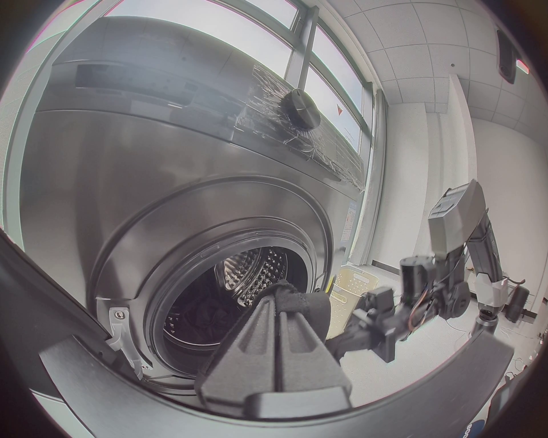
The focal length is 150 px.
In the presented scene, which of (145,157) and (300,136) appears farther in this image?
(300,136)

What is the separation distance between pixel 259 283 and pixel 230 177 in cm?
49.0

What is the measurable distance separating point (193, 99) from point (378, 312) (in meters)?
0.32

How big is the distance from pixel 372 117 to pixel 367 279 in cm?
226.9

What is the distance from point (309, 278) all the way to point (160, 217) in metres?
0.29

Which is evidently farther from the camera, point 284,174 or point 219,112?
point 284,174

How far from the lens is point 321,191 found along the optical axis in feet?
0.80

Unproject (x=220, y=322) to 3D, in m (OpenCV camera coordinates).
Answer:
(-0.146, 0.287, 0.343)

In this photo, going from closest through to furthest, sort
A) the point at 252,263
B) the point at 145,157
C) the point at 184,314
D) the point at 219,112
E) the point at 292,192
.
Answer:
the point at 145,157, the point at 219,112, the point at 292,192, the point at 184,314, the point at 252,263

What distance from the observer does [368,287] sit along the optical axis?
779 millimetres

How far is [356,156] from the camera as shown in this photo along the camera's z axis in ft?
1.06

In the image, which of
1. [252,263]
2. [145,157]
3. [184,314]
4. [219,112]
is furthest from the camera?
[252,263]

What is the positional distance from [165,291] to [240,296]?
1.538 ft

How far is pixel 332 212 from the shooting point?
0.29m

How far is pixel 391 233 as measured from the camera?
1.81m

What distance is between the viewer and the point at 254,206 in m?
0.18

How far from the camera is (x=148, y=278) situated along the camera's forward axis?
11.3cm

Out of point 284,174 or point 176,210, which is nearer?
point 176,210

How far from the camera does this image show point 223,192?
0.479ft

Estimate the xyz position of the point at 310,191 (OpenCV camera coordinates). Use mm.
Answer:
(58, -42, 224)

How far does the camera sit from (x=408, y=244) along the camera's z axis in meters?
1.62

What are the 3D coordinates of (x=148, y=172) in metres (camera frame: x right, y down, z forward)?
(-0.099, -0.037, 0.093)

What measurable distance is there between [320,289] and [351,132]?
1.95 metres
